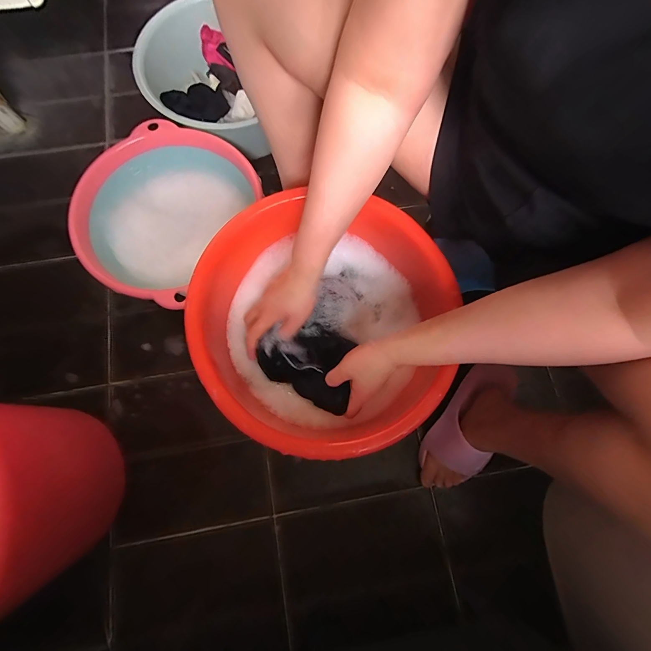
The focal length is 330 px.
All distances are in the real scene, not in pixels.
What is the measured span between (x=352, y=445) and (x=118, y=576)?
21.76 inches

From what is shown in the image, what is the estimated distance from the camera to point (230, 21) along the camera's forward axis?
1.137 ft

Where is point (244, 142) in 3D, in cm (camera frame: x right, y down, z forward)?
(-17.9, -40.4, 72.3)

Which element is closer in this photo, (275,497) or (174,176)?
(275,497)

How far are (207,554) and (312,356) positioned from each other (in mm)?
543

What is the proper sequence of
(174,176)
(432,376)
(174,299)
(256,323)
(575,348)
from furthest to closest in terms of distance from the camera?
1. (174,176)
2. (174,299)
3. (256,323)
4. (432,376)
5. (575,348)

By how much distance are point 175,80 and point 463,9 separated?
0.797m

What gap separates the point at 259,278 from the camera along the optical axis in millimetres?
527

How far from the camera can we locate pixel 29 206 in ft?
2.478

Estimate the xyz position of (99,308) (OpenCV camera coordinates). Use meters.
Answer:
(-0.500, -0.037, 0.725)

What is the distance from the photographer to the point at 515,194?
0.332 m

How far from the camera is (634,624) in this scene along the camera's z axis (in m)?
0.437

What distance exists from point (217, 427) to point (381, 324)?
415 millimetres

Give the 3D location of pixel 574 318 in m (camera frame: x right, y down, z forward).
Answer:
(0.213, -0.006, 0.280)

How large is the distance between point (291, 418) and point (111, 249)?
0.482 m

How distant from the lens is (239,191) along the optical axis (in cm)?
69.7

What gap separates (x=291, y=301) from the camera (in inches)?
17.53

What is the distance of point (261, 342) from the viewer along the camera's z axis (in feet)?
1.555

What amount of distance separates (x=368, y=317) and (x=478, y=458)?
319 millimetres

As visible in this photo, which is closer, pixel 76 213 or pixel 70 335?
pixel 76 213

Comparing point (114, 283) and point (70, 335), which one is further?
point (70, 335)

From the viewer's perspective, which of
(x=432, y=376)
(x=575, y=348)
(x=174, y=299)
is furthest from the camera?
(x=174, y=299)

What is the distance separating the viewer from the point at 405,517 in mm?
632
